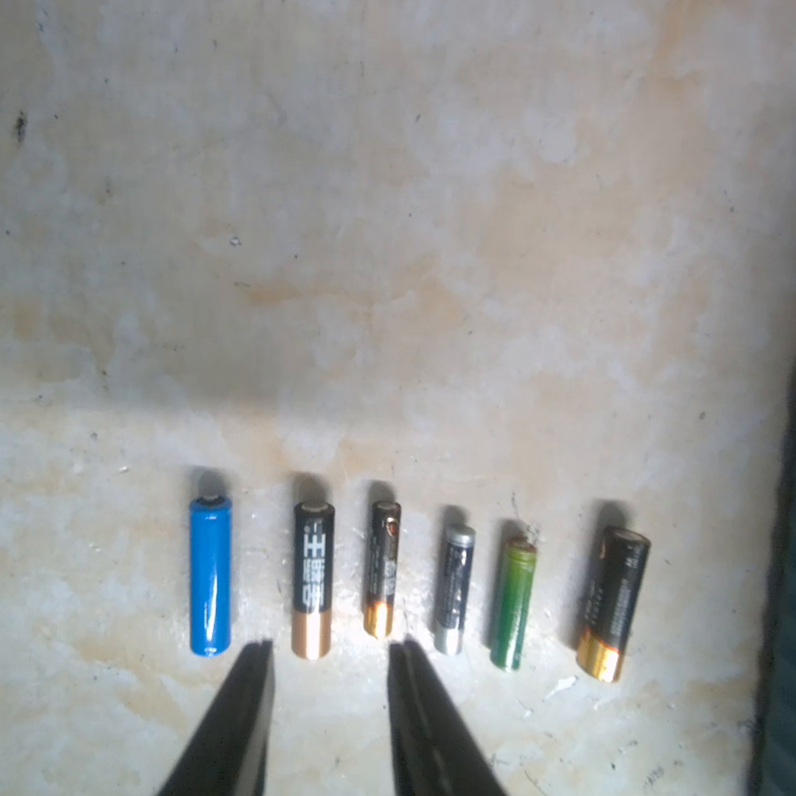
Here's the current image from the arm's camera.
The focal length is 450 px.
Q1. Tell me the sideways distance I'd have to cover to line up with the black-and-gold battery at <383, 538>. Measure in mm. No need to be exact. Say it as you would aloud.
A1. right: thirteen millimetres

Q2. the depth at the blue battery at <212, 510>? Measure in mm. No need to be exact. Say it as you would aloud.
A2. one hundred forty-five millimetres

Q3. Could you work out how far sideways the hand needs to shift to line up with the blue battery at <212, 510>? Measure in mm. No need to be exact. Say it as you would aloud.
A3. left: forty-two millimetres

Q4. With 20 millimetres more along my pointing direction, would I still be short of the black-and-gold battery at <383, 538>? Yes or no?
A4. yes

